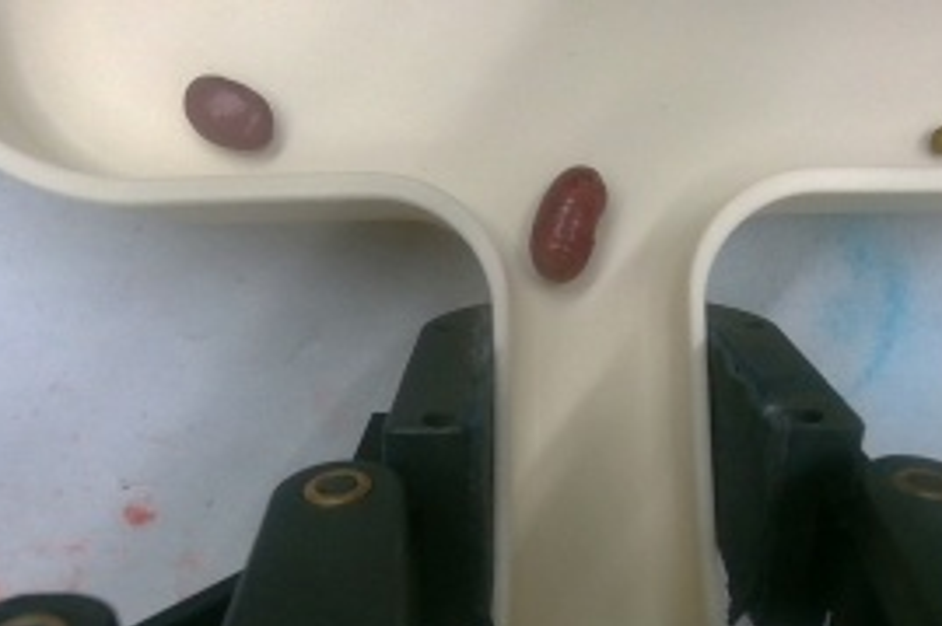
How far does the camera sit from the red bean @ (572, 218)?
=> Roughly 96 mm from the viewpoint.
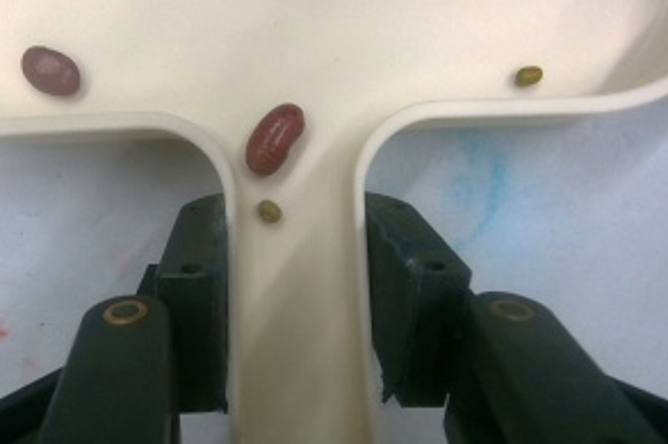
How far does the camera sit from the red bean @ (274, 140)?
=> Roughly 96 mm from the viewpoint.
